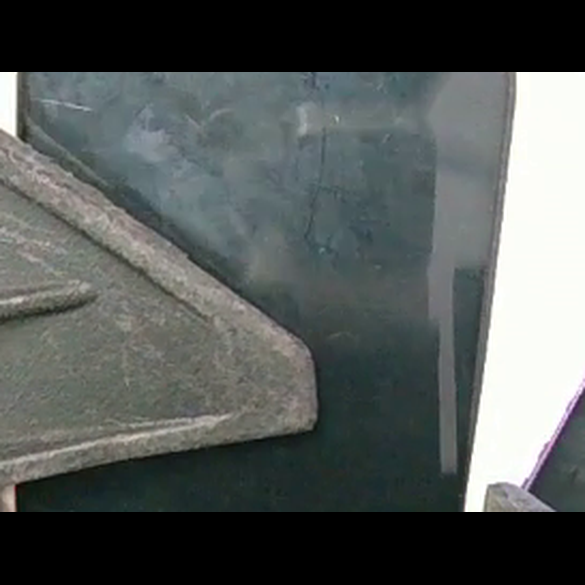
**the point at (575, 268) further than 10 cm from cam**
Yes

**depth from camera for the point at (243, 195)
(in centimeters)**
13.3 cm

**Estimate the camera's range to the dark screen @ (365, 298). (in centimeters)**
13.5 cm

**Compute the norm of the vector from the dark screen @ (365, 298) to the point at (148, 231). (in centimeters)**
3.2 cm

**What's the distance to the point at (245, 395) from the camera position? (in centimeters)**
12.9 cm

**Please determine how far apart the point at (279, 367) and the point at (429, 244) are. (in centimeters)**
2.8 cm

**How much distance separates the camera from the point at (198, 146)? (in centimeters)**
13.2 cm

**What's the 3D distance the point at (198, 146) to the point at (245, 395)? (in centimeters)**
3.5 cm

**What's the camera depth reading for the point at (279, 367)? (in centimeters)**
12.9 cm

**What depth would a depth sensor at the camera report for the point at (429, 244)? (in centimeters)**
13.4 cm

